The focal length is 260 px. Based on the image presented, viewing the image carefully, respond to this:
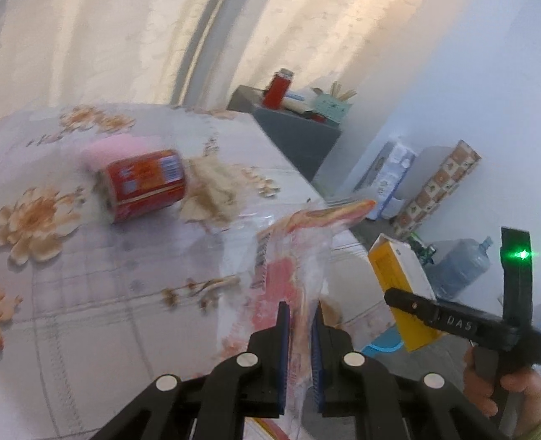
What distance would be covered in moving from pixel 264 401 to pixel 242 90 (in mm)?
1263

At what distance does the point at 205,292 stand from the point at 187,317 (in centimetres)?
3.3

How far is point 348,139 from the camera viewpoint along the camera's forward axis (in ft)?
4.670

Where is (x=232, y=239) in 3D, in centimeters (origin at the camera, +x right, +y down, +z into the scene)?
(-4.6, 2.2, 30.7)

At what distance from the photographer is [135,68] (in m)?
0.768

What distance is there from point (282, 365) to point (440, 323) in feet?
0.488

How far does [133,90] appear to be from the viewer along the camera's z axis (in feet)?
2.720

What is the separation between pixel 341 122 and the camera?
4.287ft

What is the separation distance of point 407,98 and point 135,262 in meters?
1.436

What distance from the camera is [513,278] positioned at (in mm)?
126

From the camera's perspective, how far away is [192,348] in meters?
0.192

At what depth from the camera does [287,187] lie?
45.0 cm

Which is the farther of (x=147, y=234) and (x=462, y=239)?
(x=462, y=239)

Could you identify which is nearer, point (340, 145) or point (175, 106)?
point (175, 106)

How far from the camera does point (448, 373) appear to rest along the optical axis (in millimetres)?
837

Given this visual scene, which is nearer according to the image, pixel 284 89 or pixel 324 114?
pixel 284 89

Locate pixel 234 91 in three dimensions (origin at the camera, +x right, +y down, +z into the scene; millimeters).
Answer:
(-185, -629, 1145)
